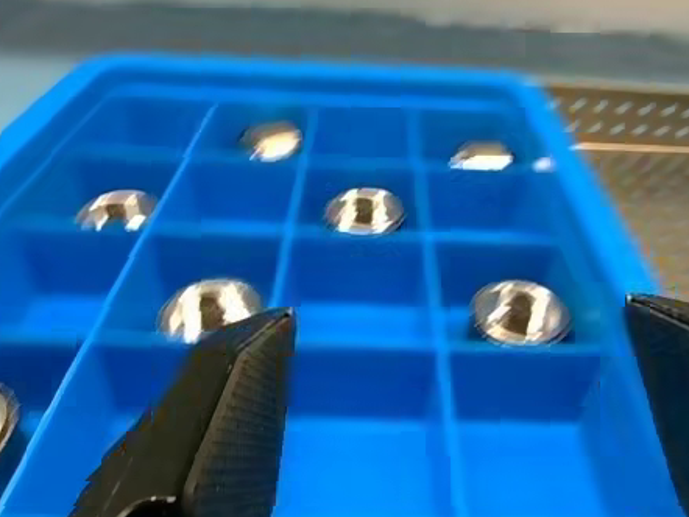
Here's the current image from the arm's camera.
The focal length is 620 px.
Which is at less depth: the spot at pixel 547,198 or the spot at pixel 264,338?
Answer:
the spot at pixel 264,338
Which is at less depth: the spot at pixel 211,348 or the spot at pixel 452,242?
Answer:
the spot at pixel 211,348
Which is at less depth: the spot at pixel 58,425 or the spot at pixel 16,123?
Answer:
the spot at pixel 58,425
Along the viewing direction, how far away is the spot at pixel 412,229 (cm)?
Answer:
about 26.6 centimeters
